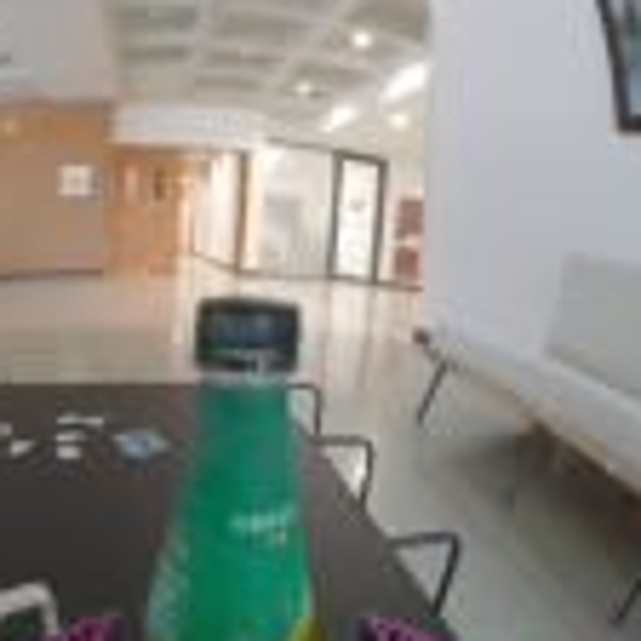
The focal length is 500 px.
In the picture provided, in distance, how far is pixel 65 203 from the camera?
21.761 ft

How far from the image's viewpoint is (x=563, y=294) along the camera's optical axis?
2.023m

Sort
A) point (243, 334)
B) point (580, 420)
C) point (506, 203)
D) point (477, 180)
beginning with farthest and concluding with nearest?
point (477, 180) → point (506, 203) → point (580, 420) → point (243, 334)

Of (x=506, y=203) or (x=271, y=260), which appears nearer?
(x=506, y=203)

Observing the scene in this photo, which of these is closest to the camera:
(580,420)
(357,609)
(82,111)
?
(357,609)

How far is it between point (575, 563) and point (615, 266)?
1.207 m

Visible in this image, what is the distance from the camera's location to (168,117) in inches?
278.23

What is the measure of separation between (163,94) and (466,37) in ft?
16.756

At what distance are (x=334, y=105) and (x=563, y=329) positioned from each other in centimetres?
627.0

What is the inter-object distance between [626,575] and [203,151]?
24.872ft

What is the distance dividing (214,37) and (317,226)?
3.199 meters

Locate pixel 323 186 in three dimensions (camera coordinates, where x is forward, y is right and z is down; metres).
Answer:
(7.309, 0.093, -2.021)

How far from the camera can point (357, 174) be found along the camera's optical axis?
7.417m

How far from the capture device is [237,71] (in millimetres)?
6125

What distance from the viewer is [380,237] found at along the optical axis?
7.882 metres

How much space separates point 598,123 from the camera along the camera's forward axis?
2054 mm

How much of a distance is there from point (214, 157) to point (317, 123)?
5.474ft

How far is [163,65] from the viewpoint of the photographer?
588.3cm

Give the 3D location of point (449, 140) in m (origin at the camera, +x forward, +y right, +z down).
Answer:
(3.436, 0.968, -1.357)

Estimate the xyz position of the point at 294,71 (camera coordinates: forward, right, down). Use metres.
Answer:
(6.347, -0.211, -3.512)

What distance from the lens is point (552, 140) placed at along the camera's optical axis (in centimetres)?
241.2

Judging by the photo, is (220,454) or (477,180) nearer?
(220,454)

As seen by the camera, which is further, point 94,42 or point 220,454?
point 94,42
